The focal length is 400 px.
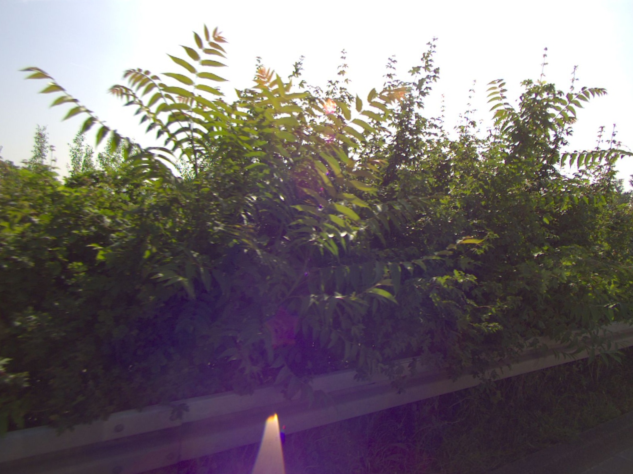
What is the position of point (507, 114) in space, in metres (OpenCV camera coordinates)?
(1.39, -0.86, 2.91)

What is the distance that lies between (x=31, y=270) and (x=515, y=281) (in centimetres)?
247

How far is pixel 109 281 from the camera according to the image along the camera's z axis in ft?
6.15

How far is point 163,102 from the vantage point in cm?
180

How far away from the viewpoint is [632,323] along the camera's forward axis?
392 cm

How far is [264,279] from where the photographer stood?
187 cm

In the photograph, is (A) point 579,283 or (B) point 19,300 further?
(A) point 579,283

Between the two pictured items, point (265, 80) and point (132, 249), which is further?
point (132, 249)

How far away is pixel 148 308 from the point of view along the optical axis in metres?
1.99

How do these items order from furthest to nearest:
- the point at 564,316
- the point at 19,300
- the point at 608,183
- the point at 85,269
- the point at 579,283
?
1. the point at 608,183
2. the point at 564,316
3. the point at 579,283
4. the point at 85,269
5. the point at 19,300

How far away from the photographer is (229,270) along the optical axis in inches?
78.8

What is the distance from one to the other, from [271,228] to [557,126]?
2313mm

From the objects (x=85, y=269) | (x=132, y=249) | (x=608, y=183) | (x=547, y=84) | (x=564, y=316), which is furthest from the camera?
(x=608, y=183)

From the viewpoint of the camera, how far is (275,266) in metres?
1.85

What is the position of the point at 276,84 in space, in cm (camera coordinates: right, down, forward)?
(-16, -60, 163)

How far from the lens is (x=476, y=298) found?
219cm

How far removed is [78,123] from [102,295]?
0.76 m

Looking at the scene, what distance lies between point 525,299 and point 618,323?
1954mm

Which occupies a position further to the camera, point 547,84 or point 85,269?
point 547,84

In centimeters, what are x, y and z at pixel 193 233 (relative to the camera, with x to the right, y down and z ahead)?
(-63, -2, 201)

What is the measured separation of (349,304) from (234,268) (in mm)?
707

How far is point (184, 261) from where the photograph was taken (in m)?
1.82

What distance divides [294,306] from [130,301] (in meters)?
0.86
